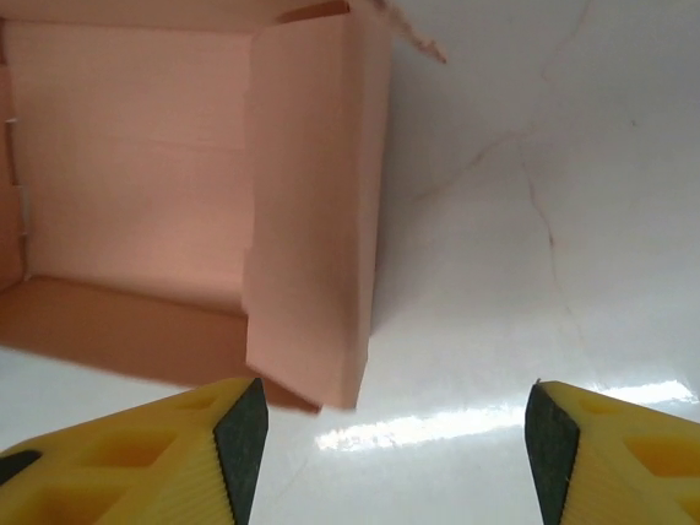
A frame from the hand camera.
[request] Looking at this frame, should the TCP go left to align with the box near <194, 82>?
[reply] yes
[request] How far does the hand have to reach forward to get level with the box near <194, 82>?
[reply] 4.0 in
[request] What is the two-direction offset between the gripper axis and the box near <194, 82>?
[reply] left by 2.8 in and up by 1.7 in
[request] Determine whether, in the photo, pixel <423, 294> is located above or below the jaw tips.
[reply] above
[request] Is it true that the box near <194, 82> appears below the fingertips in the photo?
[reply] no
